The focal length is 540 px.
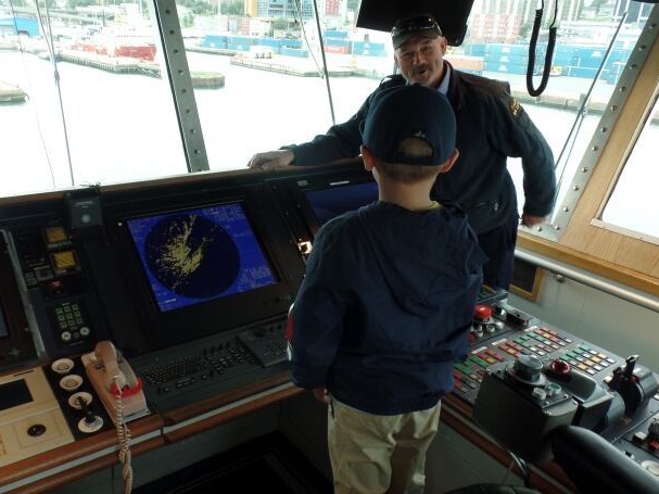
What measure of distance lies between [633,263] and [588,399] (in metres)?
1.21

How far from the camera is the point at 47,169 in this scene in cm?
226

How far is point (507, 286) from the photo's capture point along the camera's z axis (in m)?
2.17

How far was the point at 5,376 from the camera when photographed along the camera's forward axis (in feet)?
4.27

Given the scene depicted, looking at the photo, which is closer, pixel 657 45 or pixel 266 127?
pixel 657 45

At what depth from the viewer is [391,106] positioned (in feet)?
3.71

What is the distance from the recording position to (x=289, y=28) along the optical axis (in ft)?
8.90

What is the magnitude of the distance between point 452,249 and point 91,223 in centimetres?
103

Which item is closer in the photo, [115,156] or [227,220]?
[227,220]

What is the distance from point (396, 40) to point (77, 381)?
4.84 ft

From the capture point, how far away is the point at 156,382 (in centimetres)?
137

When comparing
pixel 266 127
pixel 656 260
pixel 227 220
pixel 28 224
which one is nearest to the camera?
pixel 28 224

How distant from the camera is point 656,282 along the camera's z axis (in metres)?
2.15

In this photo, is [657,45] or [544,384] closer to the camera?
[544,384]

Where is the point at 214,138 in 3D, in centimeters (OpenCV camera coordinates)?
(-56, -53, 261)

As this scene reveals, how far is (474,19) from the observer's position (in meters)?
2.84

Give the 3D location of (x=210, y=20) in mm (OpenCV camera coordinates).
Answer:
(-548, -1040, 2448)

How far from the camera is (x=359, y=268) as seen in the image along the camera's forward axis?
1.13 m

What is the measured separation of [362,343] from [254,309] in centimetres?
58

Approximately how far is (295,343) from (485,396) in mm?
482

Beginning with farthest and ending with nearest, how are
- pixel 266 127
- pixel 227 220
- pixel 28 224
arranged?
1. pixel 266 127
2. pixel 227 220
3. pixel 28 224

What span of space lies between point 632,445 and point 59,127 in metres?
2.27

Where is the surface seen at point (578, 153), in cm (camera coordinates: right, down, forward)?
(111, -42, 250)
